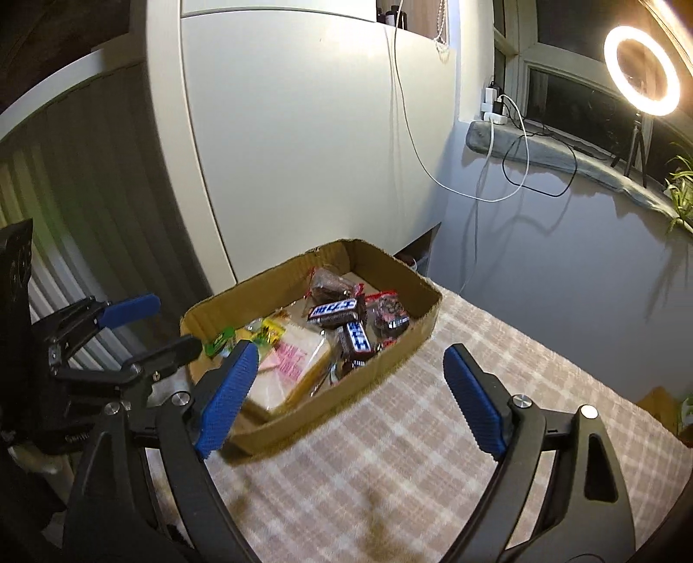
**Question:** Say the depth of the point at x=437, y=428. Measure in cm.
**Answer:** 22.2 centimetres

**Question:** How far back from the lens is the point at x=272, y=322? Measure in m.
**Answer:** 0.271 metres

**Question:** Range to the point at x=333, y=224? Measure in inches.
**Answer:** 18.2 inches

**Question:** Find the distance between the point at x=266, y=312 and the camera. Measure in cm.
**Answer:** 33.8 centimetres

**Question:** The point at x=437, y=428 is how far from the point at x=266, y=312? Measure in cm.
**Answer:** 25.0 centimetres

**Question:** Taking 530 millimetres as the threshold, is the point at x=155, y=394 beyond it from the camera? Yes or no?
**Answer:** no

